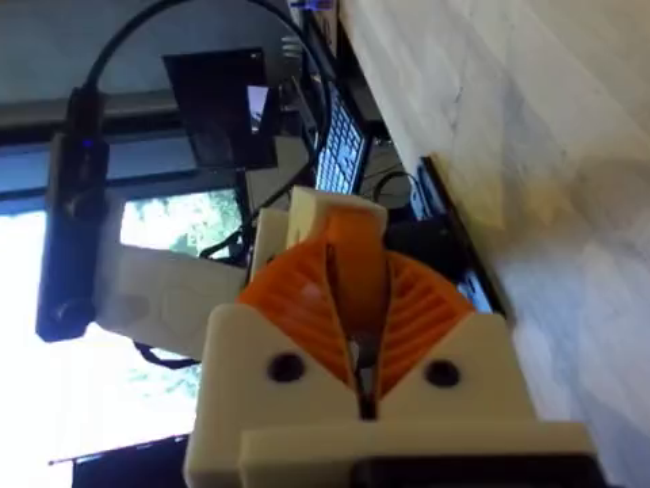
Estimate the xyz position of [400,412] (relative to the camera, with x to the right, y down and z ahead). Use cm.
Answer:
(2.0, 4.4, 12.9)

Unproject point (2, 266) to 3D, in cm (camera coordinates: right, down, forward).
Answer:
(-165.6, 11.4, 267.0)

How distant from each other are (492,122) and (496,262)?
10.7 centimetres

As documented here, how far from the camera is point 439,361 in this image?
0.143m

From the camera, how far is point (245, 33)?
2.564 metres

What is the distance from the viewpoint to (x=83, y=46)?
253.6cm

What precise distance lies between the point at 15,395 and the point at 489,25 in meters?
2.777

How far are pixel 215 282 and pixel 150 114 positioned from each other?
2818 mm

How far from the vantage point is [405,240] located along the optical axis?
43.2 cm

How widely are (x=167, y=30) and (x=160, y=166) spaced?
2.543 feet

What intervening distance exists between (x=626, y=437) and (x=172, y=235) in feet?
9.528

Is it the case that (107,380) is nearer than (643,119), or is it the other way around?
(643,119)

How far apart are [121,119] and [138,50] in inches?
17.30

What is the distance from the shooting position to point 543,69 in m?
0.281

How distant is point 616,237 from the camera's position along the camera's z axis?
0.242 metres

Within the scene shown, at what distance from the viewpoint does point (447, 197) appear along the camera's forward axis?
0.458 m

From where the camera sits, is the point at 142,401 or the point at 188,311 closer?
the point at 188,311

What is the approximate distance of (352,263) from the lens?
0.182 metres

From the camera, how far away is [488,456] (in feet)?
0.354

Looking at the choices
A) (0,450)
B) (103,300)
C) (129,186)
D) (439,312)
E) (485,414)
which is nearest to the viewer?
(485,414)

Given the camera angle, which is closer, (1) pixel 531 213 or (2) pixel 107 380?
(1) pixel 531 213

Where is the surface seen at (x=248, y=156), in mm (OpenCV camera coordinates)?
(-297, -343, 1960)

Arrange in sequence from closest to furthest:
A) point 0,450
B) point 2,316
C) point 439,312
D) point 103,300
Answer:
point 439,312 → point 103,300 → point 0,450 → point 2,316
